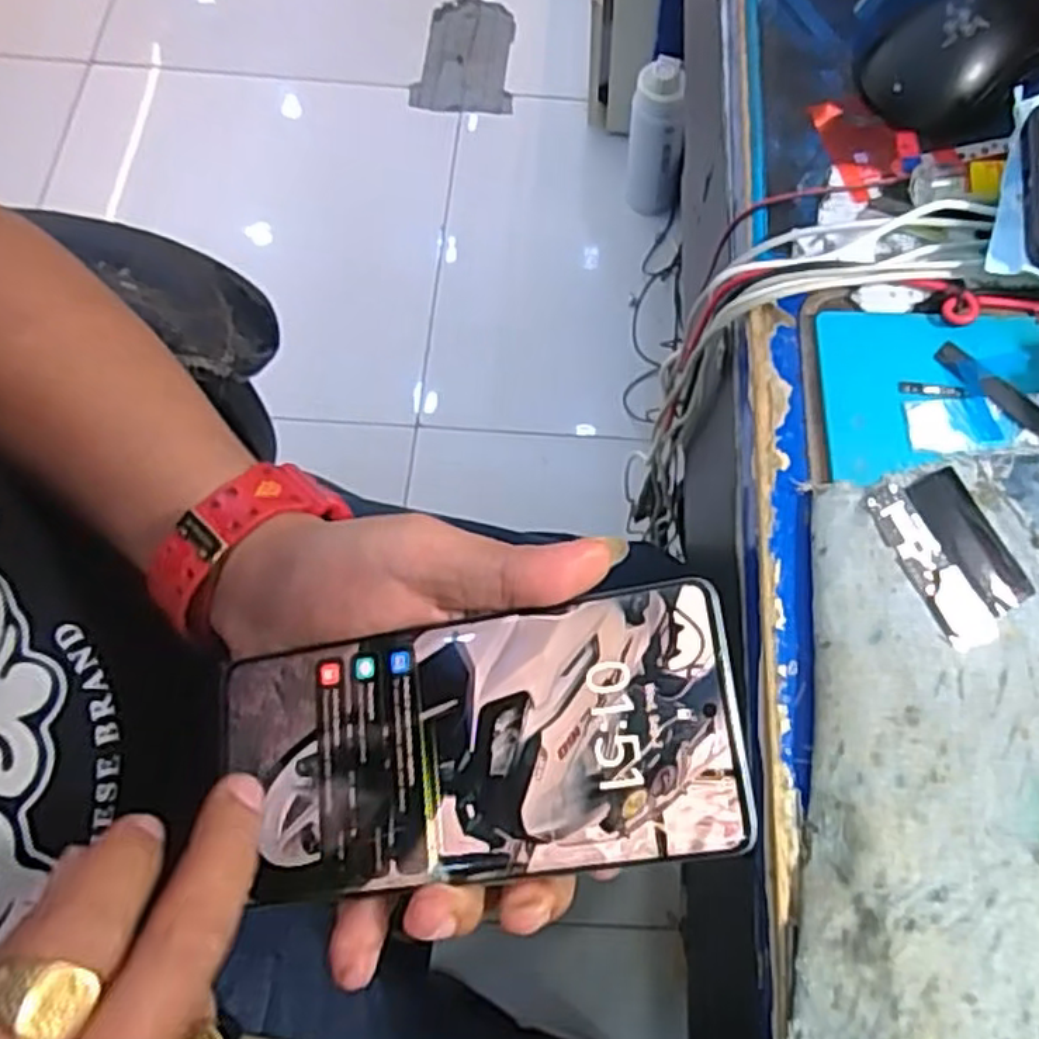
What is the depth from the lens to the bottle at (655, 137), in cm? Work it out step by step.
Edges: (661, 56), (648, 217)
Real size across the line of sight ≈ 23.6 cm
Apparent size = √((661 − 648)² + (217 − 56)²) = 162 px
Focal length ≈ 860 px
Distance from the camera = focal length × real size ÷ apparent size = 860 × 23.6 ÷ 162 = 125.3 cm
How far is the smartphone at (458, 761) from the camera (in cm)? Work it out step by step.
Edges: (225, 772), (736, 685)
Real size across the line of sight ≈ 15.4 cm
Apparent size = √((736 − 225)² + (772 − 685)²) = 518 px
Distance from the camera = focal length × real size ÷ apparent size = 860 × 15.4 ÷ 518 = 25.6 cm
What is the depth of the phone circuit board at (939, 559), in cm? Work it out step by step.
Edges: (891, 482), (993, 641)
Real size across the line of sight ≈ 7.4 cm
Apparent size = √((993 − 891)² + (641 − 482)²) = 189 px
Distance from the camera = focal length × real size ÷ apparent size = 860 × 7.4 ÷ 189 = 33.7 cm
